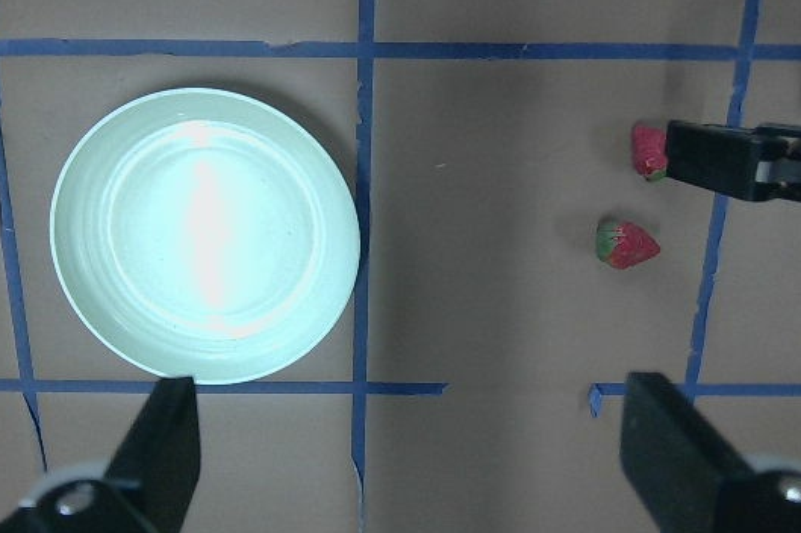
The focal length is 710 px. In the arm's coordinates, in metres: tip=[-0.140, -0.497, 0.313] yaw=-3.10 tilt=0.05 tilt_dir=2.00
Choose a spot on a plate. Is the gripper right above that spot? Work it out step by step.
Plate: pixel (205, 223)
Where the gripper would land: (376, 160)
Error right in the picture ≈ -0.113 m
Error up in the picture ≈ -0.038 m
Picture right, in the arm's axes = (cos(yaw), sin(yaw)) = (cos(-3.10), sin(-3.10)) = (-0.999, -0.042)
Picture up, in the arm's axes = (-sin(yaw), cos(yaw)) = (0.042, -0.999)
Move = error right · picture right + error up · picture up = -0.113 · (-0.999, -0.042) + (-0.038) · (0.042, -0.999) = (0.111, 0.043) m
Target = tip + move = (-0.140, -0.497) + (0.111, 0.043) = (-0.029, -0.454) m
Length of the move = √(0.111² + 0.043²) = 0.119 m
Lined up (within 0.02 m)? 0.119 ≥ 0.02, so no
